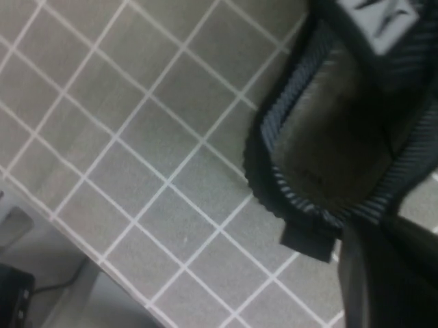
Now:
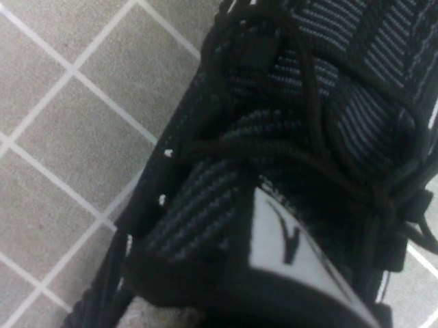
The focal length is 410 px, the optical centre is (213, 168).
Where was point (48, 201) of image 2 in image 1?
[248, 35]
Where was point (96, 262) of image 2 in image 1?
[278, 78]
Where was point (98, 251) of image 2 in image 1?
[279, 70]
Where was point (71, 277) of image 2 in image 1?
[261, 88]
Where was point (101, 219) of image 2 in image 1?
[282, 47]
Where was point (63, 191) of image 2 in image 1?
[258, 28]
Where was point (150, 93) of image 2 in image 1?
out of view
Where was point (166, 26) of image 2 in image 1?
out of view
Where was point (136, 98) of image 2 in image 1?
out of view
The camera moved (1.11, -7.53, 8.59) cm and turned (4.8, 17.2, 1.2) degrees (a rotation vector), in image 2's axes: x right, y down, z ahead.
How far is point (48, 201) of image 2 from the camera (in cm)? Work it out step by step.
Same point in image 1: (248, 35)
Lens distortion: small
Corrected for the turn = (248, 35) rotated by (-4.8, -17.2, -1.2) degrees = (122, 71)
Parallax in y = 71 − 201 = -130 px
Pixels from centre = 71 − 168 = -97 px
Depth = (focal length × move down − pixels from centre × move ahead) ÷ parallax = (410 × (-7.53) − (-97) × 8.59) ÷ (-130) = (-3087.3 − (-833.23)) ÷ (-130) = -2254.07 ÷ (-130) = 17.3 cm
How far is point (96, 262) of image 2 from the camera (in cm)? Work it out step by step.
Same point in image 1: (278, 78)
Lens distortion: small
Corrected for the turn = (278, 78) rotated by (-4.8, -17.2, -1.2) degrees = (152, 114)
Parallax in y = 114 − 262 = -148 px
Pixels from centre = 114 − 168 = -54 px
Depth = (focal length × move down − pixels from centre × move ahead) ÷ parallax = (410 × (-7.53) − (-54) × 8.59) ÷ (-148) = (-3087.3 − (-463.86)) ÷ (-148) = -2623.44 ÷ (-148) = 17.7 cm
